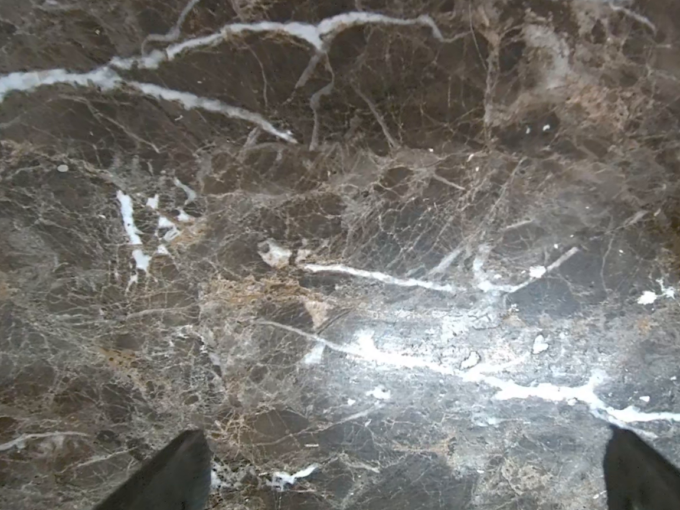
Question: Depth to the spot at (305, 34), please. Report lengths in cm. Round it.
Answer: 19

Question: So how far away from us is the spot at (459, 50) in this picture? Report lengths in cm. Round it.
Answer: 18

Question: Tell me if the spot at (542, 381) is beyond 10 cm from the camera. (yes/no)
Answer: yes

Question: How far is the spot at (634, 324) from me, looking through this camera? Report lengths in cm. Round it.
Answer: 20

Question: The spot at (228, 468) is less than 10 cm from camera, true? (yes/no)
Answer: no

